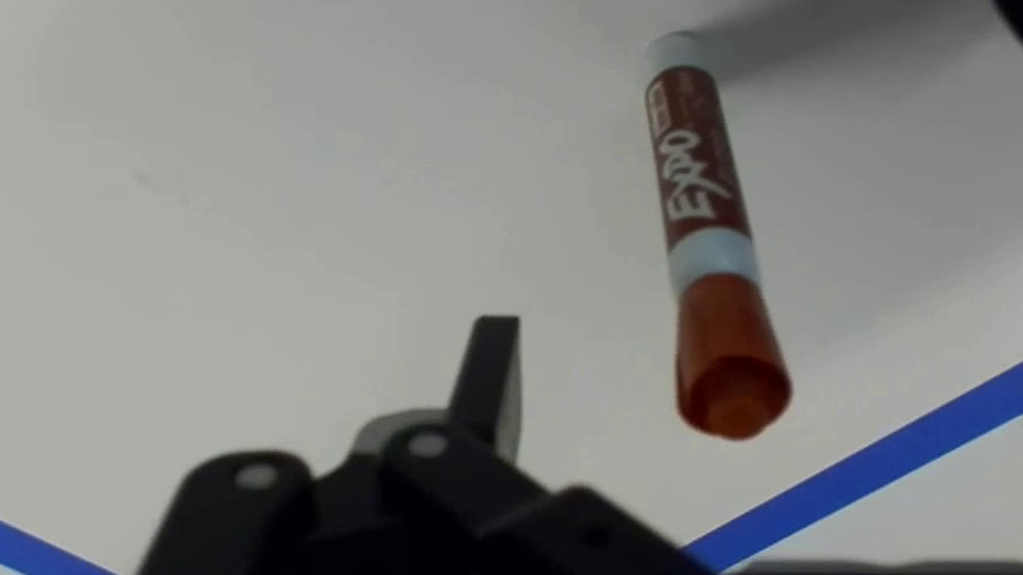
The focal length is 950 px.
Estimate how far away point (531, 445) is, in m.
0.331
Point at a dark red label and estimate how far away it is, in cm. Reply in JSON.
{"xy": [681, 100], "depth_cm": 21.3}
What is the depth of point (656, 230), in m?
0.277
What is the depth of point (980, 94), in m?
0.253
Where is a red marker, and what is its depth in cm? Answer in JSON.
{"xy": [733, 374], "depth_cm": 14.9}
